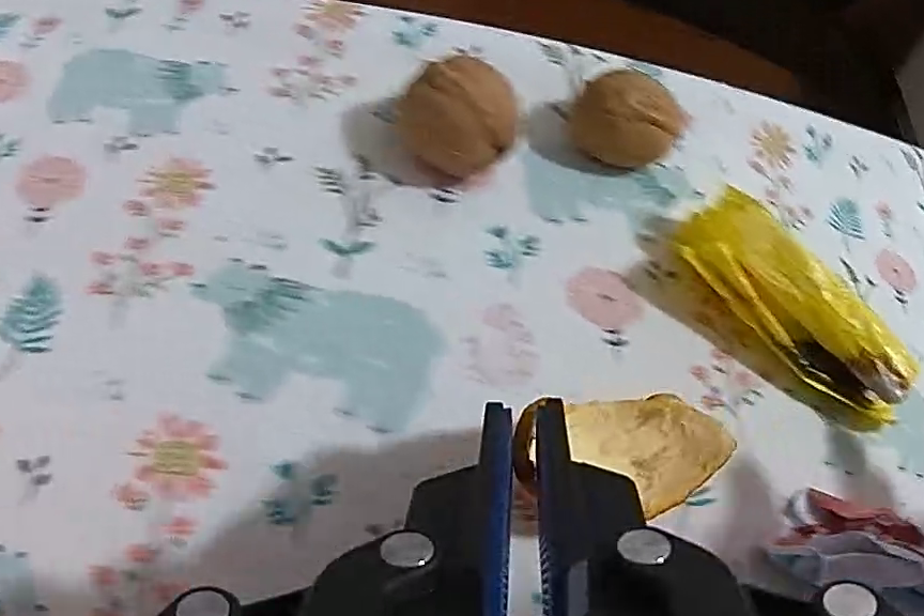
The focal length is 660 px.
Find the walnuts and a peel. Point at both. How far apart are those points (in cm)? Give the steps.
Walnuts: pixel (456, 114), depth ~ 18.6 cm
Peel: pixel (656, 450), depth ~ 14.8 cm
Gap across the image ~ 10.0 cm
Depth gap = 18.6 - 14.8 = 3.8 cm
Total distance = sqrt(gap across the image**2 + depth gap**2) = sqrt(10.0**2 + 3.8**2) = 10.7 cm
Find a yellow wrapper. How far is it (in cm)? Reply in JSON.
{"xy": [788, 303], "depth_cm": 18.8}
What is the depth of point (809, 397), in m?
0.19
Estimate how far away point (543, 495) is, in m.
0.09
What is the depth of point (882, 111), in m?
1.31
